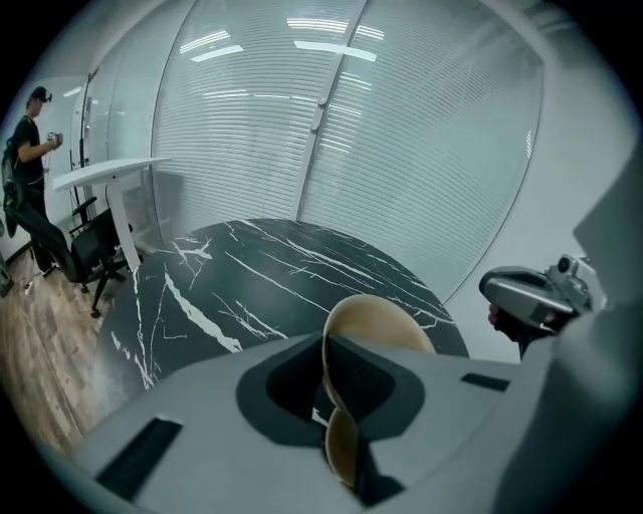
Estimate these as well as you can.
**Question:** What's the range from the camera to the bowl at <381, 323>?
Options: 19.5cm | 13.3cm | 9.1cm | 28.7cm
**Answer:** 13.3cm

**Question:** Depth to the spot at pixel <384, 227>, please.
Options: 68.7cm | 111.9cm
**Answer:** 68.7cm

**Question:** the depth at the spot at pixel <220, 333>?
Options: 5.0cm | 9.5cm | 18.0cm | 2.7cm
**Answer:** 18.0cm

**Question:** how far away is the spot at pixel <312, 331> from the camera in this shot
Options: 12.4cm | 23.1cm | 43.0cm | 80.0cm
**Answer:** 23.1cm

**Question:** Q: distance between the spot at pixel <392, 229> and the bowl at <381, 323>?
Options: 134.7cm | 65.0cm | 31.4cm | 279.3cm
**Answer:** 65.0cm

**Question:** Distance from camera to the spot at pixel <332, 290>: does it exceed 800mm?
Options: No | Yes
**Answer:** No

